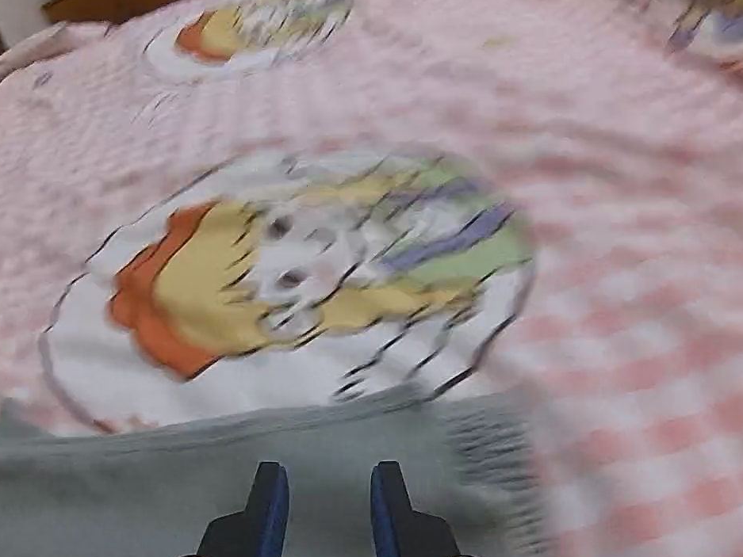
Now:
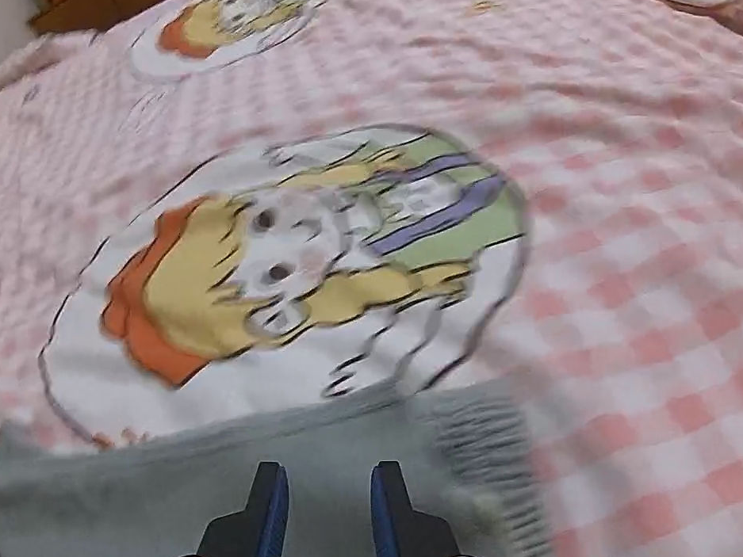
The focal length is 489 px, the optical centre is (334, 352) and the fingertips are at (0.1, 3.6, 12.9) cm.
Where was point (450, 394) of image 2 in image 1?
[457, 404]
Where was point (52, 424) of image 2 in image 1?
[52, 406]
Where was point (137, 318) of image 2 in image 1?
[145, 310]
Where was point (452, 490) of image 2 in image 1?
[457, 489]
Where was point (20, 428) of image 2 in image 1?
[18, 407]
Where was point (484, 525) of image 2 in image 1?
[490, 523]
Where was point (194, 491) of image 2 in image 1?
[205, 479]
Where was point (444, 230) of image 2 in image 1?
[454, 252]
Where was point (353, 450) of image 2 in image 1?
[367, 447]
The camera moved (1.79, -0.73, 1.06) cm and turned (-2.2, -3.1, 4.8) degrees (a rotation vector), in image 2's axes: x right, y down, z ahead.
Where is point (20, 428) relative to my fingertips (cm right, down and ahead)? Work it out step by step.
In image 1: (18, 407)
Lens distortion: too large to triangulate
Depth ~ 26.8 cm
Right of the camera ~ -20.5 cm
Down from the camera ~ 5.0 cm
From the fingertips = (right, down, depth) - fingertips = (-20.5, 5.0, 26.8) - (0.1, 3.6, 12.9) = (-20.6, 1.4, 13.9) cm
Between the fingers? no
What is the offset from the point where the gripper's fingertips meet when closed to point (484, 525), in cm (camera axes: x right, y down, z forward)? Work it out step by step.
In image 1: (490, 523)
Lens distortion: significant, but it mostly cancels in the depth
Corrected for the turn = (490, 523) rotated by (2.2, 3.1, -4.8) degrees = (531, 491)
Parallax in x = 531 - 484 = 47 px
Pixels from centre = 531 - 334 = 197 px
Depth = (focal length * move right - pixels from centre * move ahead) / parallax = (489 * 1.79 - 197 * 1.06) / 47 = (875.31 - 208.82) / 47 = 666.49 / 47 = 14.2 cm
Right of the camera ~ 4.7 cm
Down from the camera ~ 5.5 cm
From the fingertips = (right, down, depth) - fingertips = (4.7, 5.5, 14.2) - (0.1, 3.6, 12.9) = (4.6, 1.9, 1.3) cm
Between the fingers? no
